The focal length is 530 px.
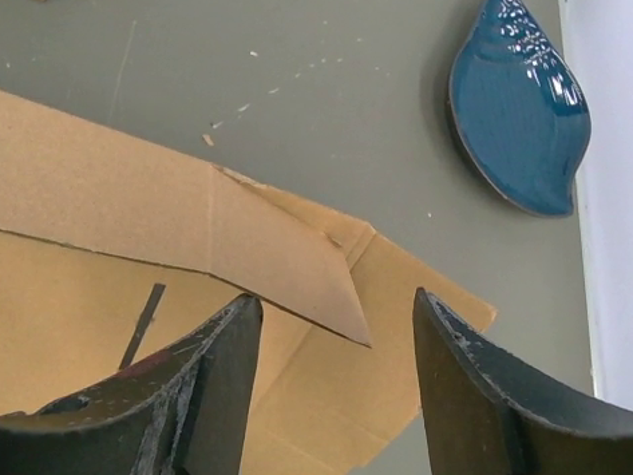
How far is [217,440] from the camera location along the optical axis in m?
0.099

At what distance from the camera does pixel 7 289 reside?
267mm

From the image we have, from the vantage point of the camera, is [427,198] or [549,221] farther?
[549,221]

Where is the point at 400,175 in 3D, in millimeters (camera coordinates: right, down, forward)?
(64, -47, 394)

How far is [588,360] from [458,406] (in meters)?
0.413

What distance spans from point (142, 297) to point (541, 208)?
0.308 metres

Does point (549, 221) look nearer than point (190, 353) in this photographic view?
No

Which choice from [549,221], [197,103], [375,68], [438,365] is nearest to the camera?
[438,365]

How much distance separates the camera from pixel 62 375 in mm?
274

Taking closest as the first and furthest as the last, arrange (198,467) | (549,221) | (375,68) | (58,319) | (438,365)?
1. (198,467)
2. (438,365)
3. (58,319)
4. (375,68)
5. (549,221)

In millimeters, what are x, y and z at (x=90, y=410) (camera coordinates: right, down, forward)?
(-30, 23, 72)

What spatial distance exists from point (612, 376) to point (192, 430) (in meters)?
0.473

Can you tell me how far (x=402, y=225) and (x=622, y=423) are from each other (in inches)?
12.85

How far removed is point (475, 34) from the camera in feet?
1.396

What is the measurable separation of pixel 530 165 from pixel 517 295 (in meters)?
0.110

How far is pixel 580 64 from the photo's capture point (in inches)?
21.87

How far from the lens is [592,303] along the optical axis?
1.495 ft

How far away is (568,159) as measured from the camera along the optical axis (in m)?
0.440

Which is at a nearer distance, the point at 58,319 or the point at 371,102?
the point at 58,319

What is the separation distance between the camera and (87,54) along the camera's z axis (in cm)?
31.4

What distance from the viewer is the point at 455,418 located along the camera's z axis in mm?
92

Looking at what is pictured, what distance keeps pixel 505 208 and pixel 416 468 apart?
21.9cm

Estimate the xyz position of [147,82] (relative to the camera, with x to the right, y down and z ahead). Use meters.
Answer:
(-0.103, -0.095, 0.326)
